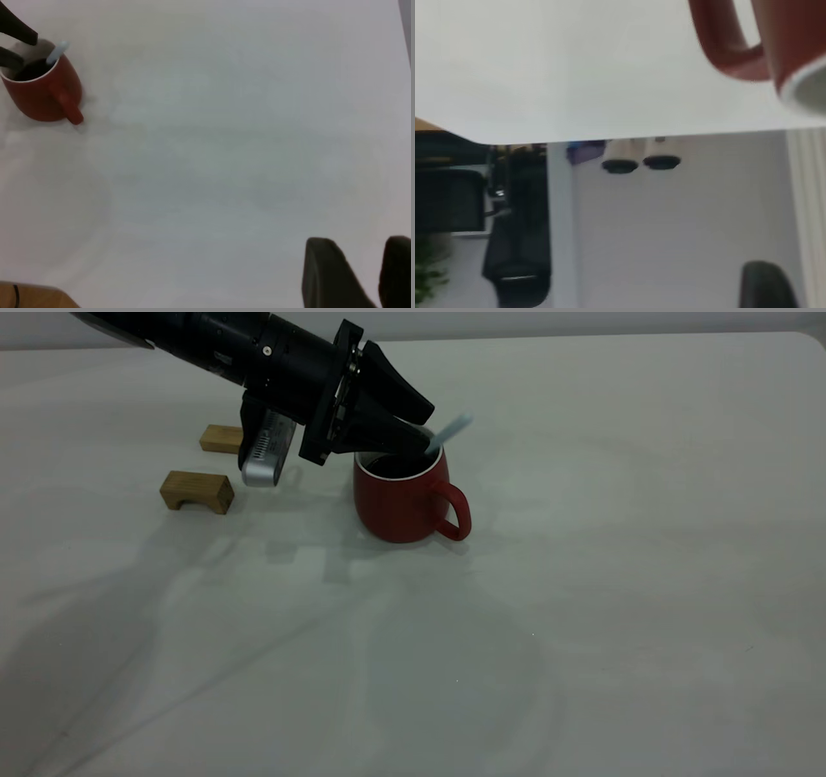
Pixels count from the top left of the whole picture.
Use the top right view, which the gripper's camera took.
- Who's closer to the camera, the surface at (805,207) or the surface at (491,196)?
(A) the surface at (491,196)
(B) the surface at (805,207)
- B
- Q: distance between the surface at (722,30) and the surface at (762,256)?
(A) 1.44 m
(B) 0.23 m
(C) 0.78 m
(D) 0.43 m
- A
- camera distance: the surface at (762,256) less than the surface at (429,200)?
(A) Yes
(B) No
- A
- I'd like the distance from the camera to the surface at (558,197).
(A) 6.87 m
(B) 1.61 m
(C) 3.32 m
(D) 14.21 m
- B
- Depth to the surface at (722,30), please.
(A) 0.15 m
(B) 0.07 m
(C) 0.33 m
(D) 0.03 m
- A
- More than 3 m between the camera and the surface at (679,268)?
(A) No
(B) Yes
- A
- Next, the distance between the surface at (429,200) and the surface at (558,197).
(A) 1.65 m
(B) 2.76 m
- A
